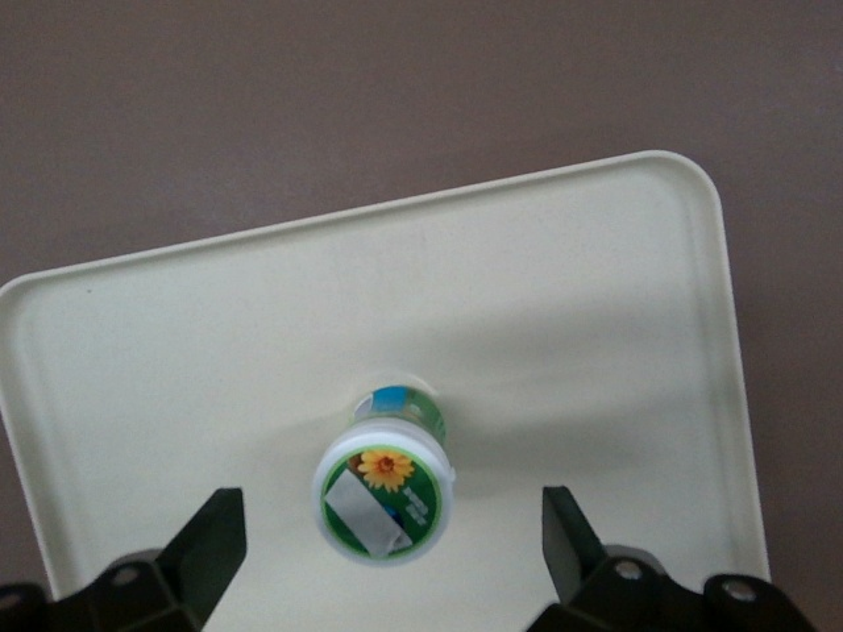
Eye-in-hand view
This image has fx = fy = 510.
[request] Along the viewing direction, how far away is the tray located at 592,329? Round it.
[reply] roughly 27 centimetres
[request] How much jaw opening does the green gum located at 383,494 require? Round it.
[reply] roughly 5 centimetres
